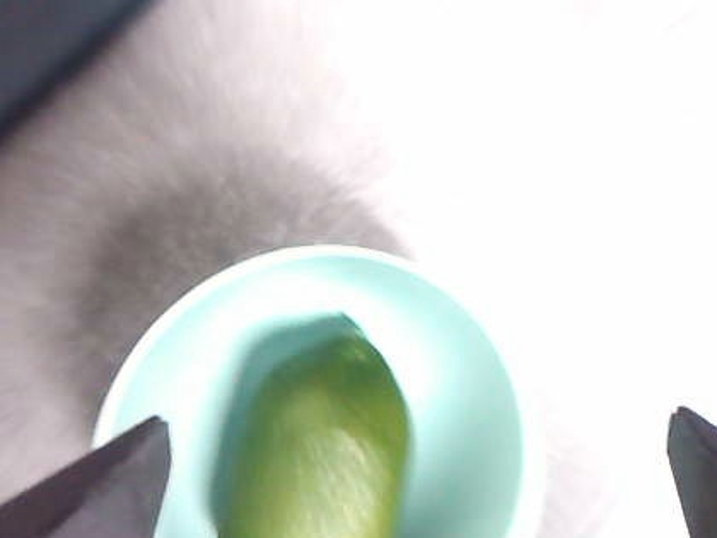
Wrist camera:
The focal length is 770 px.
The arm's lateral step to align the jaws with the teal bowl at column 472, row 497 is 1.4 centimeters to the right.
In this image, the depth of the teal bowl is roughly 23.6 centimeters.
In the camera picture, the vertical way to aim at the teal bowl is down.
